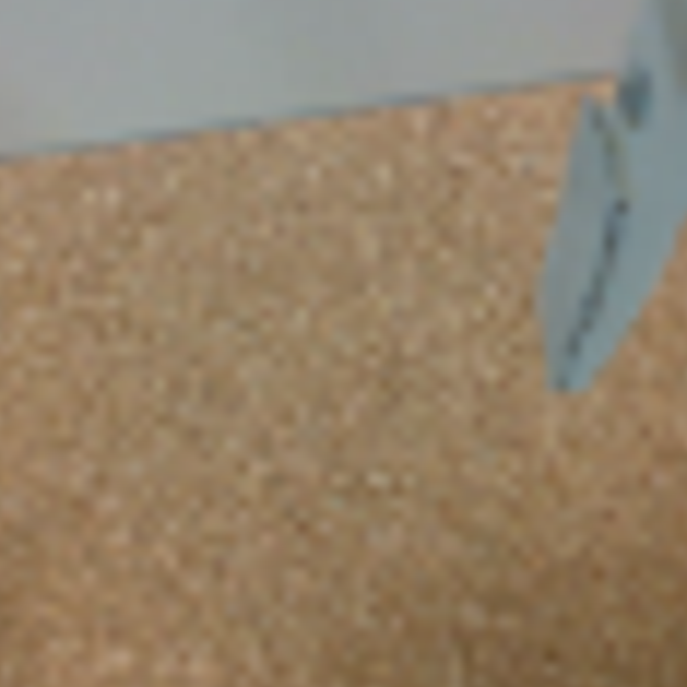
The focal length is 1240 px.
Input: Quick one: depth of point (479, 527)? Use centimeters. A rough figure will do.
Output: about 31 cm
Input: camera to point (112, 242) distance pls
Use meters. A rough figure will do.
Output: about 0.36 m
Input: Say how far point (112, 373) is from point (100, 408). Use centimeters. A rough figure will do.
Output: about 1 cm
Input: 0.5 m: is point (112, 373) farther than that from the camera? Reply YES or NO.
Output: NO
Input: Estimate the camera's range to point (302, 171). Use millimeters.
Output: about 376 mm
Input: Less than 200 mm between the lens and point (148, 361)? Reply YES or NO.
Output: NO
